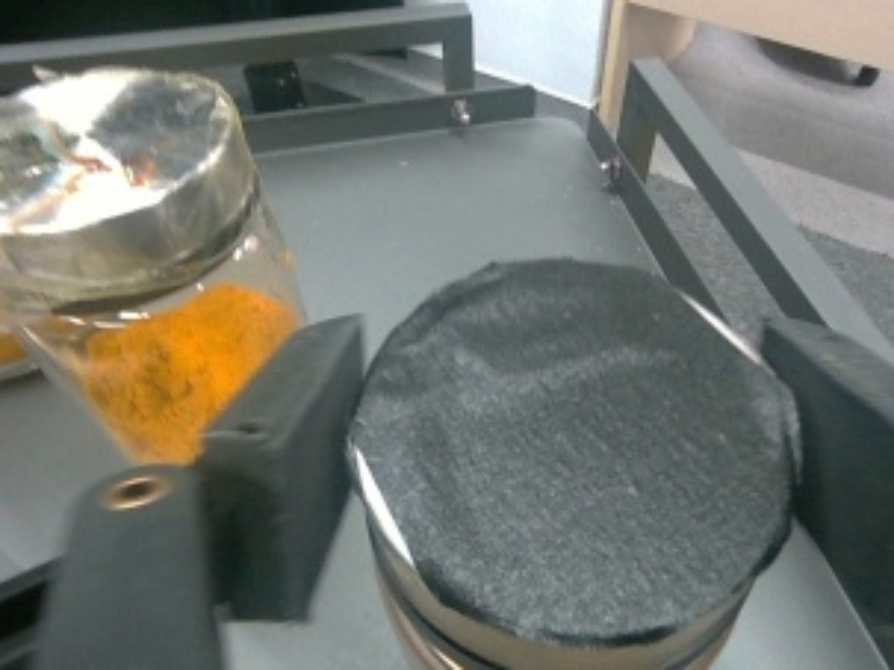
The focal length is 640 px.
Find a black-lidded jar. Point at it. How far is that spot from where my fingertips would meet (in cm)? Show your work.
Where the fingertips would meet: pixel (554, 353), depth ≈ 11.2 cm
Black-lidded jar: pixel (573, 532), depth ≈ 7.1 cm
Ahead = object depth - fingertip depth = 7.1 - 11.2 = -4.1 cm
Right of the fingertips ≈ -0.1 cm
Down from the fingertips ≈ 1.7 cm
Total distance = √(ahead² + right² + down²) = √((-4.1)² + (-0.1)² + 1.7²) = 4.4 cm
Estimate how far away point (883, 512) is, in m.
0.072
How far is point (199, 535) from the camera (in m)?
0.059
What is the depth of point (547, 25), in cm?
159.8
